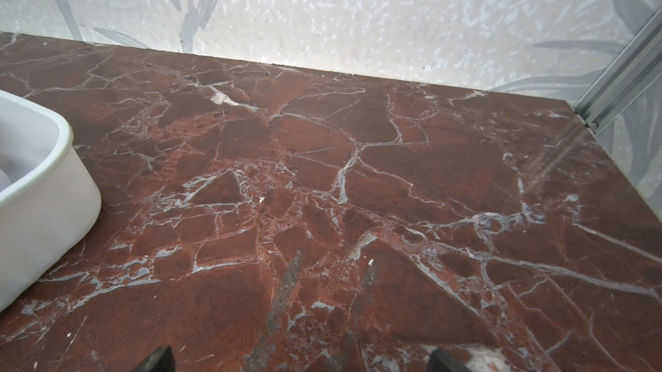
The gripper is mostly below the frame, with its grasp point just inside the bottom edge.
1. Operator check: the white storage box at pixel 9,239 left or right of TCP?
left
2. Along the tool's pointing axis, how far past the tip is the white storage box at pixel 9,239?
approximately 5.7 cm
